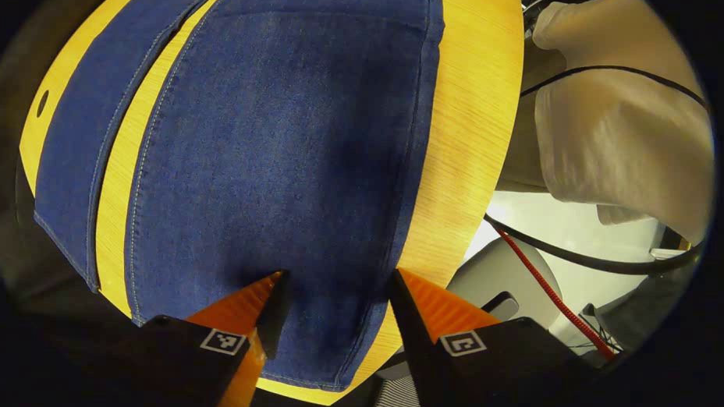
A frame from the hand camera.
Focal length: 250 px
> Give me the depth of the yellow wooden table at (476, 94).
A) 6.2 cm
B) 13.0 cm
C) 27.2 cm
B
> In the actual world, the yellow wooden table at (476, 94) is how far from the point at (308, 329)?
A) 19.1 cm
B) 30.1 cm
A
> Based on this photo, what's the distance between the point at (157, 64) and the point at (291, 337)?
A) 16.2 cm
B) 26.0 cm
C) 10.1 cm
B
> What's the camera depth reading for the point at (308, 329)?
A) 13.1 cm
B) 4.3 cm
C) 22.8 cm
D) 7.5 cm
A
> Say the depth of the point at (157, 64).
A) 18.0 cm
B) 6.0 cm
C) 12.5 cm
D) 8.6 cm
C
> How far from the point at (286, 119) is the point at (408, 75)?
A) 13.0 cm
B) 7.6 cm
B
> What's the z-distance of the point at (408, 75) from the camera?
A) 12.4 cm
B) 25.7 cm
A
